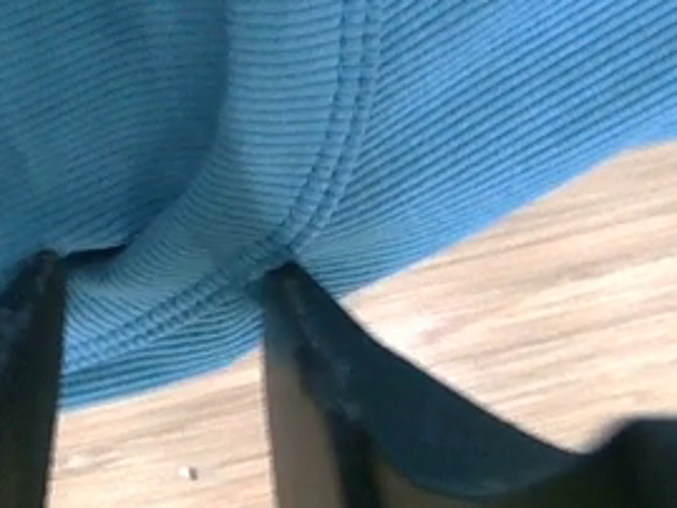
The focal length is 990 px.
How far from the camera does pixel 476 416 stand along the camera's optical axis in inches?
3.49

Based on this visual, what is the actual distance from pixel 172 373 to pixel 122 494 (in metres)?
0.039

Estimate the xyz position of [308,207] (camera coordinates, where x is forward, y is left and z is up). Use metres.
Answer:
(0.134, 0.004, 0.006)

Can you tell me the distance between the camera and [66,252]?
0.471 feet

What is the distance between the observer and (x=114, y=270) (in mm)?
143

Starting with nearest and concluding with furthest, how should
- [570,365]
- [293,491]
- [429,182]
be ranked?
1. [293,491]
2. [429,182]
3. [570,365]

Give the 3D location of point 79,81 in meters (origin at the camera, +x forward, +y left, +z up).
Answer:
(0.130, 0.035, 0.023)

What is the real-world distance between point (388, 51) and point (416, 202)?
2.3 cm

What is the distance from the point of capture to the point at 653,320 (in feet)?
0.590

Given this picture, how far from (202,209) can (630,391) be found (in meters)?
0.094

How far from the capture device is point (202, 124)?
0.135 m

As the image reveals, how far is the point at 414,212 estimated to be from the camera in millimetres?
139

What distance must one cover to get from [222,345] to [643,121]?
69 millimetres

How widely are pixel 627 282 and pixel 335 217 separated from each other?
6.1cm

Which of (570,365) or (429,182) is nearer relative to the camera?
(429,182)

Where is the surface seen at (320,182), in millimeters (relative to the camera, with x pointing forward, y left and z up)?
(131, 3, 10)

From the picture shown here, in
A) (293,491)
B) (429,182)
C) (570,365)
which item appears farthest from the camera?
(570,365)

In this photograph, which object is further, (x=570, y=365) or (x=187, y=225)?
(x=570, y=365)

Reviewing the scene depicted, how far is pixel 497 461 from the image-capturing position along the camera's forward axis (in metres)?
0.075

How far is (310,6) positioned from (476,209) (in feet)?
0.134

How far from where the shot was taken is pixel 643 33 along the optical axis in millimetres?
132

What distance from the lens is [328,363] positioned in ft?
0.330
